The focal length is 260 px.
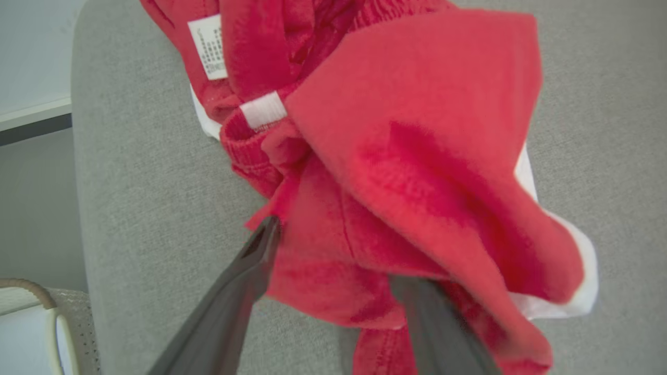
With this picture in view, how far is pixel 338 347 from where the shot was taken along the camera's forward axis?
13.7 centimetres

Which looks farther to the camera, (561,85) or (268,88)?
(561,85)

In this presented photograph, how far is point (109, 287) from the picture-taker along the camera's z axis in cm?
15.0

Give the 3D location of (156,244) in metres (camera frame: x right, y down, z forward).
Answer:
(-0.107, 0.022, 0.155)

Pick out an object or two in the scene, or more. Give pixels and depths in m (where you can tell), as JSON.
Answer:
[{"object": "seat", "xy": [135, 182], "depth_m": 0.164}, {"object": "clothing", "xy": [407, 157]}]

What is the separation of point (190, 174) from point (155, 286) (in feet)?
0.231

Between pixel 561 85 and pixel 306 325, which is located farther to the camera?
pixel 561 85

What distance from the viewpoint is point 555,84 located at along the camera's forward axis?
175mm

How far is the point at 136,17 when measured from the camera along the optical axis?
0.188 m

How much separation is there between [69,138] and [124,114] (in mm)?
512

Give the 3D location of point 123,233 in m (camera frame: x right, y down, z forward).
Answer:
(-0.129, 0.016, 0.157)

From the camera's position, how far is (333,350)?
13.6 centimetres

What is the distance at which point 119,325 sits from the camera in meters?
0.146

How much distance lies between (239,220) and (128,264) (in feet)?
0.249

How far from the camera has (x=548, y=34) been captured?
0.188 metres

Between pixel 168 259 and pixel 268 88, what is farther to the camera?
pixel 168 259

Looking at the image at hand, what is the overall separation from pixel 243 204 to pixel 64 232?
1.733ft

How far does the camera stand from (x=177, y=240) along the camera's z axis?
0.501 feet
